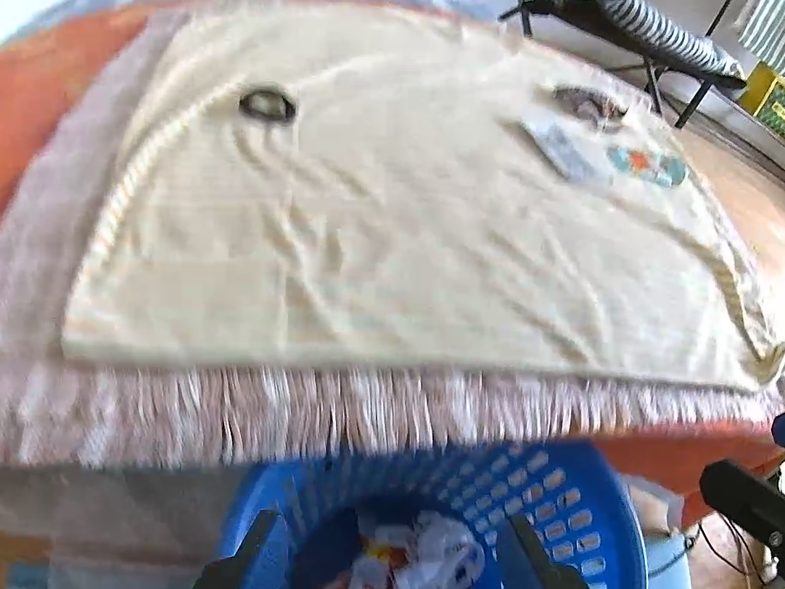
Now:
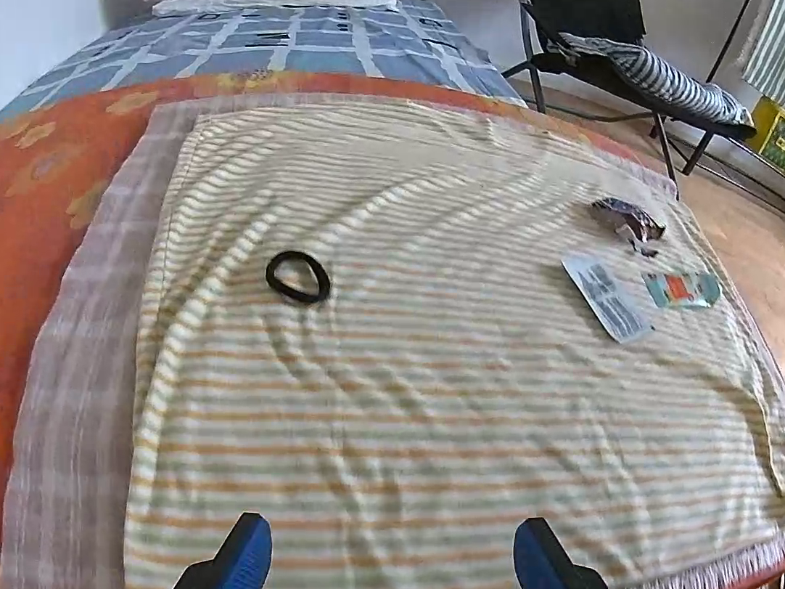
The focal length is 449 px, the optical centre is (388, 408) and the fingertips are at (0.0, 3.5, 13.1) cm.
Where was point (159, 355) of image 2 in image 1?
[133, 156]
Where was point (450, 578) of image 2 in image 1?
[387, 325]
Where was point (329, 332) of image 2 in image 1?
[291, 140]
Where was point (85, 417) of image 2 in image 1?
[59, 211]
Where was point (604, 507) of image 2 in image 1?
[558, 296]
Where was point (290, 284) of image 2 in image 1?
[259, 109]
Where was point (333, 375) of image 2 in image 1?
[290, 168]
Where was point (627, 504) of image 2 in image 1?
[583, 299]
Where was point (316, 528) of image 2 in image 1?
[255, 273]
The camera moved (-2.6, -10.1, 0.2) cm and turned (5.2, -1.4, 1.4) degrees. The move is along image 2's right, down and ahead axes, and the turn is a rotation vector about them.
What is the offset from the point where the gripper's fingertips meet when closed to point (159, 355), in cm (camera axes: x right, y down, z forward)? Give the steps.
In image 1: (133, 156)
Lens distortion: too large to triangulate
Depth by eye ≈ 22.1 cm
Right of the camera ≈ -12.5 cm
Down from the camera ≈ -2.9 cm
From the fingertips = (right, down, depth) - fingertips = (-12.5, -2.9, 22.1) - (0.0, 3.5, 13.1) = (-12.5, -6.4, 9.0) cm
Between the fingers? no
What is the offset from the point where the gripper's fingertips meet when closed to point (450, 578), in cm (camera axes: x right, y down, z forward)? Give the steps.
In image 1: (387, 325)
Lens distortion: small
Corrected for the turn = (387, 325) rotated by (-5.2, 1.4, -1.4) degrees = (396, 366)
Shift in y = 366 - 578 = -212 px
Pixels from centre = 366 - 408 = -42 px
Depth = (focal length × move down - pixels from centre × move ahead) / shift = (449 × (-10.1) - (-42) × 0.2) / (-212) = (-4534.9 - (-8.4)) / (-212) = -4526.5 / (-212) = 21.4 cm
Right of the camera ≈ 3.1 cm
Down from the camera ≈ 8.5 cm
From the fingertips = (right, down, depth) - fingertips = (3.1, 8.5, 21.4) - (0.0, 3.5, 13.1) = (3.1, 5.0, 8.3) cm
Between the fingers? no
